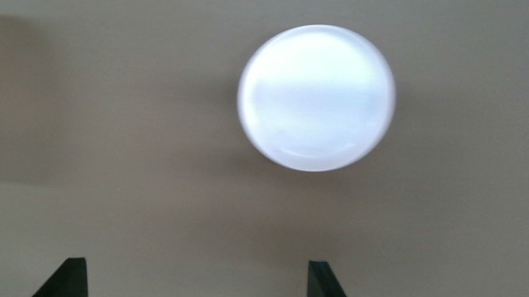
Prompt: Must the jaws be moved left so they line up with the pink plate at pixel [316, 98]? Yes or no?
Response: no

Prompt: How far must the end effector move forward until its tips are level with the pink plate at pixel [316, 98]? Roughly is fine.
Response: 0.32 m

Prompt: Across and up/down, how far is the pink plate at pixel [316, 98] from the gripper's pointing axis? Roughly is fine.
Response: right 0.13 m, up 0.06 m

